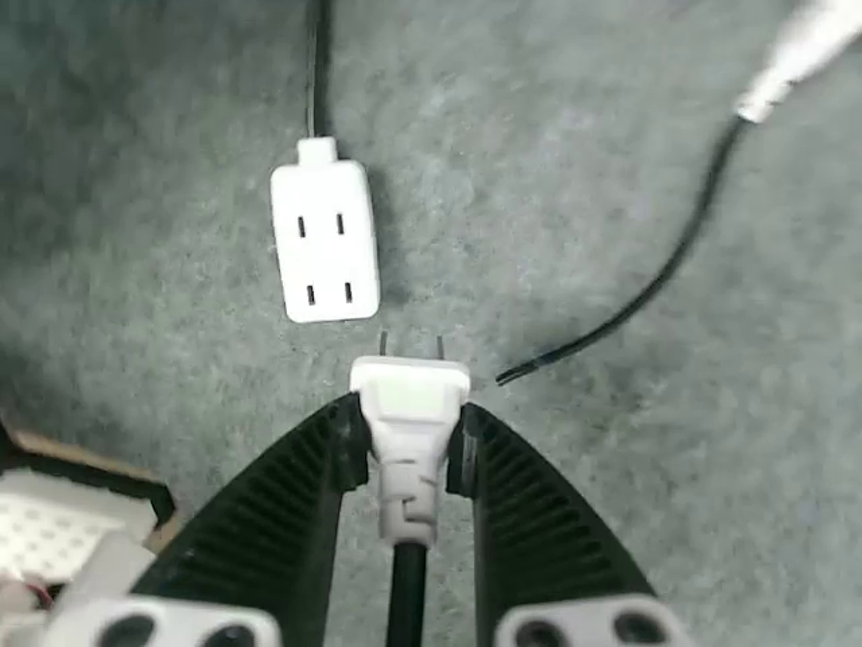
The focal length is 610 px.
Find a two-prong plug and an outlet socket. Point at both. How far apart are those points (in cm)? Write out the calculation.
Two-prong plug: at (407, 388), depth ≈ 12.6 cm
Outlet socket: at (325, 243), depth ≈ 18.8 cm
Offset in the image plane ≈ 4.8 cm
Depth offset = 18.8 - 12.6 = 6.2 cm
Straight-line distance = √(offset in the image plane² + depth offset²) = √(4.8² + 6.2²) = 7.8 cm
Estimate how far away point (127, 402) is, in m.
0.228
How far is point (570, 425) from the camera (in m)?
0.242
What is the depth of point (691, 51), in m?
0.191
